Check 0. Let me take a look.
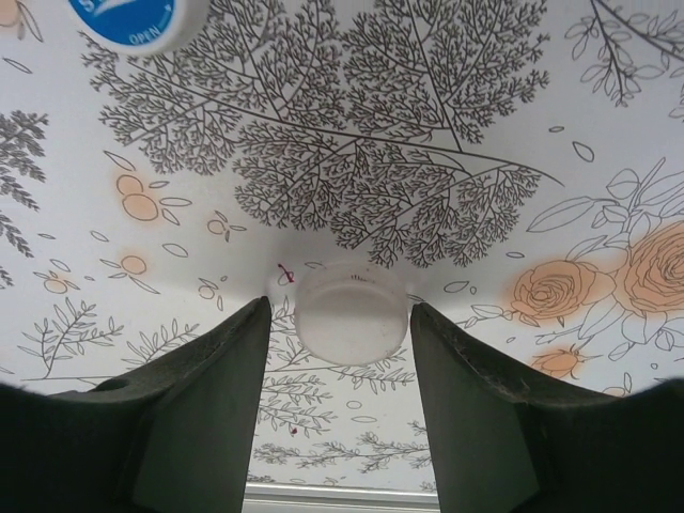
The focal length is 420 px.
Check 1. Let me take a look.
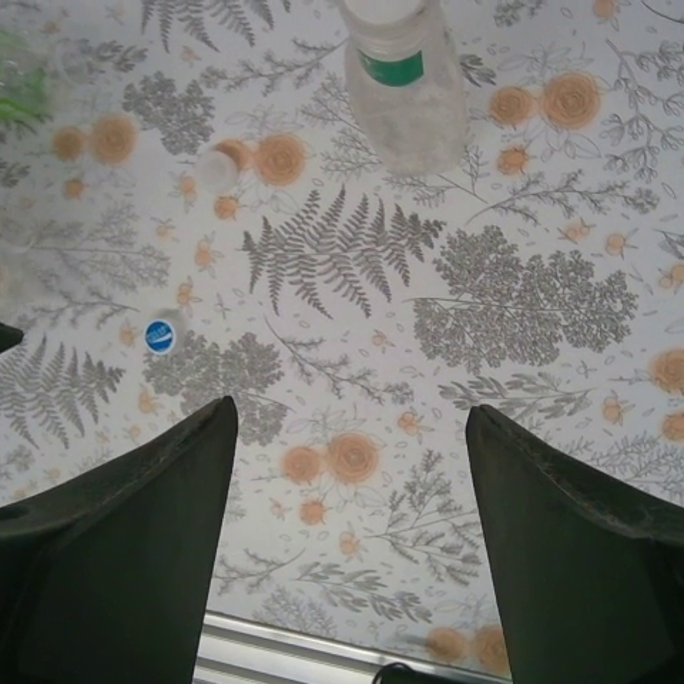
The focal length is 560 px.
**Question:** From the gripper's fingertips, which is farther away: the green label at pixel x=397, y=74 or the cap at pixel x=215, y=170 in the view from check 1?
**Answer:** the cap

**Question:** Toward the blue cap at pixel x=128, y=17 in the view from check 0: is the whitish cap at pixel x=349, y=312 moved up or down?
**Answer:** up

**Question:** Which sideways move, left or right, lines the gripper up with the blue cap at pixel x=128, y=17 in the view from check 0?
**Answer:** left

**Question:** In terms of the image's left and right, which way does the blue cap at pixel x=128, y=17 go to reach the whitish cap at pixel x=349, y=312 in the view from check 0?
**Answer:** right

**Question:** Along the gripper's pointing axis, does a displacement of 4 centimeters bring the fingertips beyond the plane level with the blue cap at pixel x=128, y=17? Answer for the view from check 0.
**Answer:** yes

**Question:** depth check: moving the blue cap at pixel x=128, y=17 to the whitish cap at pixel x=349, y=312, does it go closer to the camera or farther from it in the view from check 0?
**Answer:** farther

